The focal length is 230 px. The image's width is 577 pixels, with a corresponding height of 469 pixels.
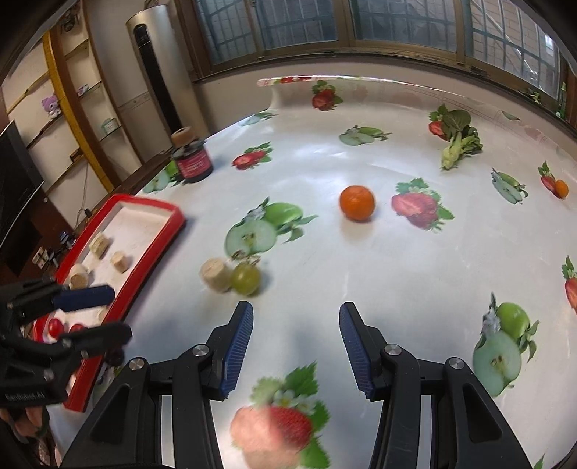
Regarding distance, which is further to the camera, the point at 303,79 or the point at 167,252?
the point at 303,79

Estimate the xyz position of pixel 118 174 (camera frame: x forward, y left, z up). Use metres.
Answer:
(1.596, 1.557, 0.580)

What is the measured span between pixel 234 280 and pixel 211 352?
115 millimetres

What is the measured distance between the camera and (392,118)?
380 millimetres

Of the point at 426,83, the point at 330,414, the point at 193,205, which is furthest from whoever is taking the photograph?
the point at 426,83

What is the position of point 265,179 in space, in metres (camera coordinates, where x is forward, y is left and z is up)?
(0.310, 0.032, 0.077)

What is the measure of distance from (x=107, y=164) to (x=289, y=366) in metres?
2.164

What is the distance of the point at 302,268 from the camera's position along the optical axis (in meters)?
0.200

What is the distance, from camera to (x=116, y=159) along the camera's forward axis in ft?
5.062

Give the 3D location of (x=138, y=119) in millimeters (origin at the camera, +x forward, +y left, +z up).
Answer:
(1546, 1376, 1080)

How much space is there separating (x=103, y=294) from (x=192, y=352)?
13.5cm

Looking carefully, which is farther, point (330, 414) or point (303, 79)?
point (303, 79)

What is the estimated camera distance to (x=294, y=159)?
0.335 m

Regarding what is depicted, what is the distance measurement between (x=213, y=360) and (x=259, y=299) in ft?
0.389

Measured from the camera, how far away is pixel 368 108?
16.11 inches

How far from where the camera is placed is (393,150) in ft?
1.025

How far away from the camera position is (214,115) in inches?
72.32

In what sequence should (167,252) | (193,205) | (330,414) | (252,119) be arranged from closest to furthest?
(330,414)
(167,252)
(193,205)
(252,119)

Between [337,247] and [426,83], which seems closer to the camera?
[337,247]

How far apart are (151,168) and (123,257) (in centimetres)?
136.6

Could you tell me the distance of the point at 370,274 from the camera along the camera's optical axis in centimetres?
18.1

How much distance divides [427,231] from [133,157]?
7.475ft

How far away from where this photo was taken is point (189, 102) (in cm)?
155.0
